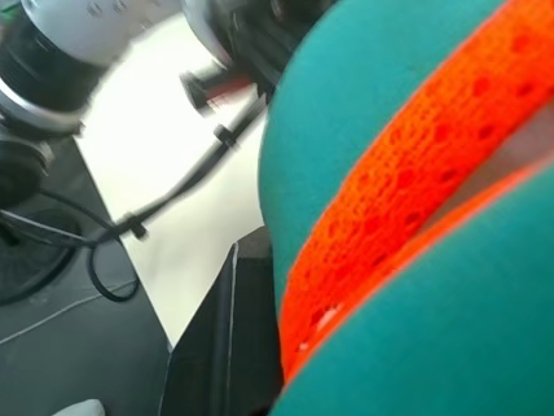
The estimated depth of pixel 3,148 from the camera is 0.260 m.
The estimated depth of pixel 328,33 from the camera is 0.067 m.
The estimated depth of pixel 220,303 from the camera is 0.071 m.
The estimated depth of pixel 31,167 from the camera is 0.270 m.
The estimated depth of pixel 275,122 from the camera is 0.071 m.
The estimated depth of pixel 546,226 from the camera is 0.050 m.
